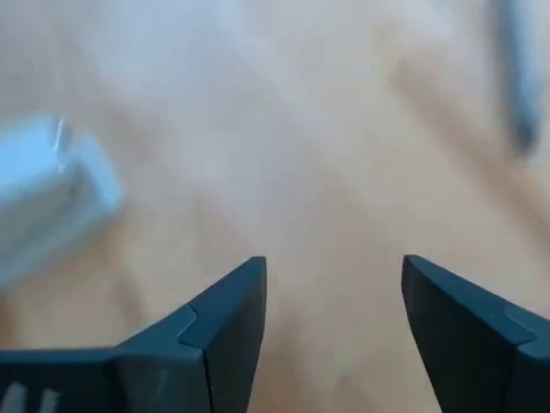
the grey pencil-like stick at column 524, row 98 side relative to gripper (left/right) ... Right.
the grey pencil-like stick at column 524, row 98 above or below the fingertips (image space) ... Above.
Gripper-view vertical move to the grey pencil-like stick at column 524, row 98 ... Up.
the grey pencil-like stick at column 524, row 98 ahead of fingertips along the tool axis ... 2.7 inches.
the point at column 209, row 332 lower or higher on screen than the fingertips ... Lower.
